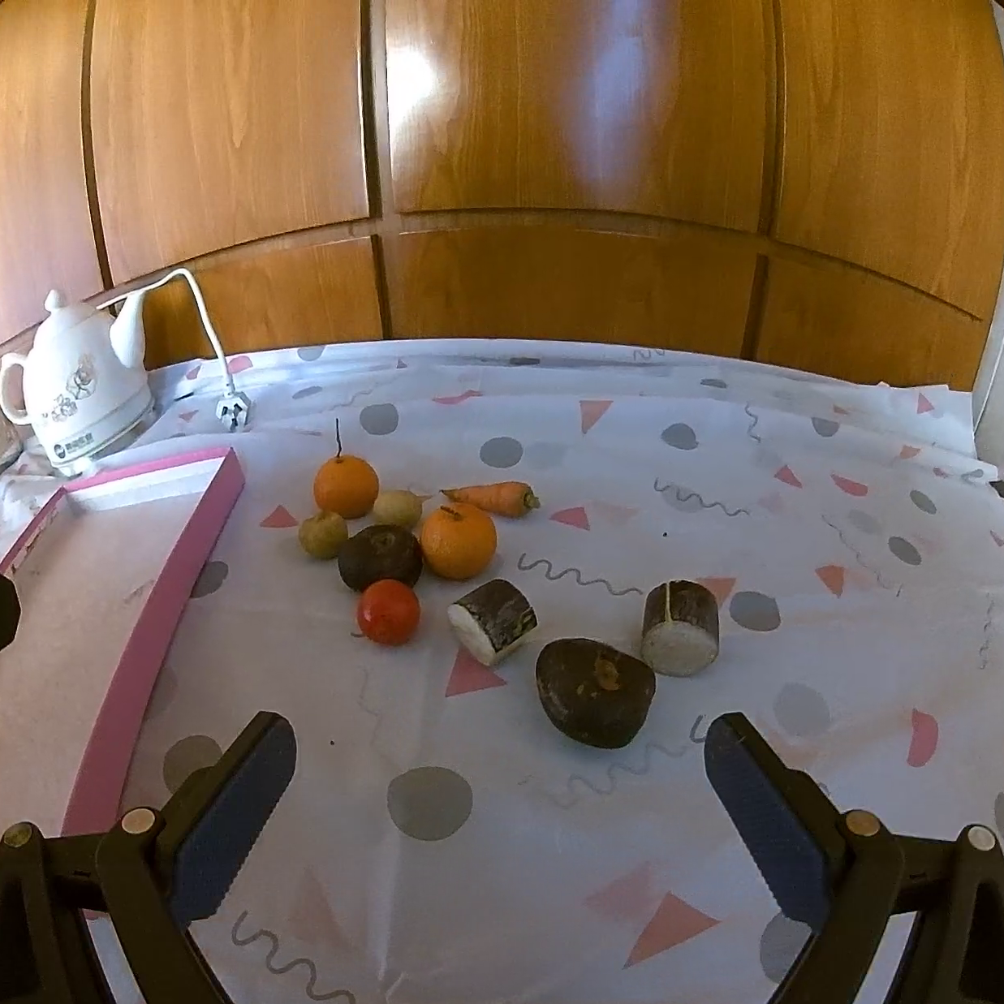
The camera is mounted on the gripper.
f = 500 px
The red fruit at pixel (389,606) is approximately 2.8 centimeters in width.
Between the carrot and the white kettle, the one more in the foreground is the carrot.
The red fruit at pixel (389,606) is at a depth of 21.4 centimeters.
